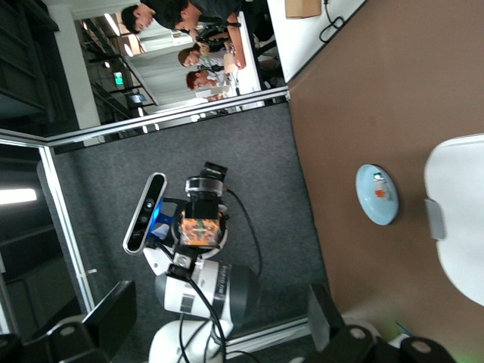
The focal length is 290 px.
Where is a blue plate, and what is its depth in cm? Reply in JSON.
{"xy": [375, 187], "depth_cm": 85.1}
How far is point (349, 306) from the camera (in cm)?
132.4
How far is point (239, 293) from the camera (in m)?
0.488
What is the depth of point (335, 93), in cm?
97.6
